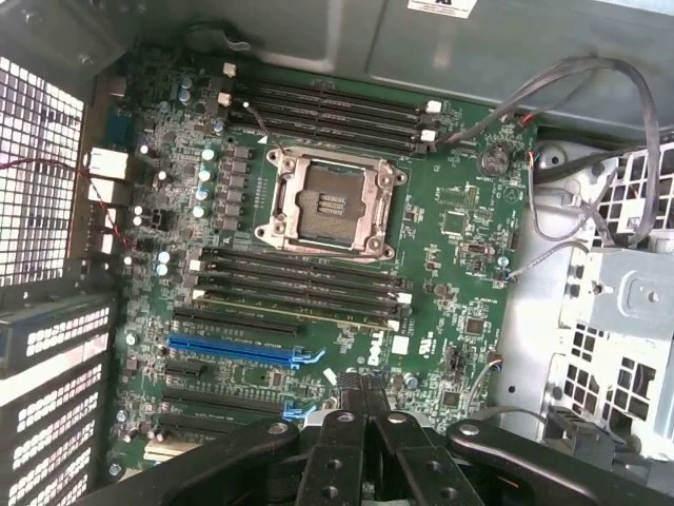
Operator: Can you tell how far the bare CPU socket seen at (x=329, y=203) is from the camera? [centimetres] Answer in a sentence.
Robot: It's 30.5 centimetres away.
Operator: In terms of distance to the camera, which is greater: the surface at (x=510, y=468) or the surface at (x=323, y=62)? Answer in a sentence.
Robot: The surface at (x=323, y=62) is farther.
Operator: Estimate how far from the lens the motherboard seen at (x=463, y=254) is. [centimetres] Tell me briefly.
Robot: Maybe 31.4 centimetres.
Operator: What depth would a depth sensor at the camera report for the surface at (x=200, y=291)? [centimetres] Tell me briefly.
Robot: Maybe 28.9 centimetres.
